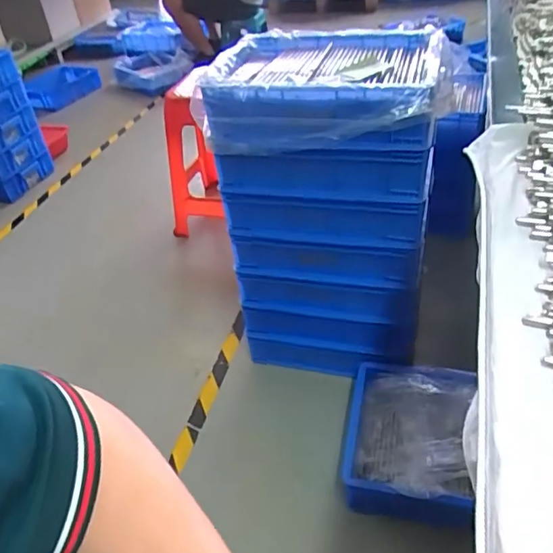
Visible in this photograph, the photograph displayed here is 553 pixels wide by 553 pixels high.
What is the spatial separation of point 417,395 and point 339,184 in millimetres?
446

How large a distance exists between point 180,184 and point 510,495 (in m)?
1.604

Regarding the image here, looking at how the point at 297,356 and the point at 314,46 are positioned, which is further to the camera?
the point at 297,356

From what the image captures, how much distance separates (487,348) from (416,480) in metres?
0.642

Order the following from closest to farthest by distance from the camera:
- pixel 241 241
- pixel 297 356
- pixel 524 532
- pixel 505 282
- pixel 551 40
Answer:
pixel 524 532, pixel 505 282, pixel 551 40, pixel 241 241, pixel 297 356

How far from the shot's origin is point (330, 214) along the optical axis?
101.7 cm

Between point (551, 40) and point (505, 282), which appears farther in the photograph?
point (551, 40)

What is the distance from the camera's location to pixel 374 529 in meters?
0.990

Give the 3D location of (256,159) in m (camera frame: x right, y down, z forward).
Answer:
(-0.037, -0.219, 0.999)

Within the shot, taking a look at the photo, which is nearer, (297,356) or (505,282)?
(505,282)

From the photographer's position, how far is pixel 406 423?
40.79 inches

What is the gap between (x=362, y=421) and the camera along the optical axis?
1076mm

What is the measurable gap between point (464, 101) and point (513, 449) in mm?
1268

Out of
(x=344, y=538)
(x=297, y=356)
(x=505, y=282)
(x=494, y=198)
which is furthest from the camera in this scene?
(x=297, y=356)

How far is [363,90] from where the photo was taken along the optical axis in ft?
2.781

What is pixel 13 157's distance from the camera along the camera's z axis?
217.2 centimetres

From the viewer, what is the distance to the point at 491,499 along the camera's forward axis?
0.301 metres

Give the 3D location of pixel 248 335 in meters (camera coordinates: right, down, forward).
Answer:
(-0.068, 0.144, 1.292)

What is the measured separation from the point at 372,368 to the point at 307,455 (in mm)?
237

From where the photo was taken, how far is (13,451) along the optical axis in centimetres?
25.7

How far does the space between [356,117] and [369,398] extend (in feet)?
1.859

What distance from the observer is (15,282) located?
2.140 metres

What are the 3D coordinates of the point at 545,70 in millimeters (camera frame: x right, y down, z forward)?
(354, -270, 698)
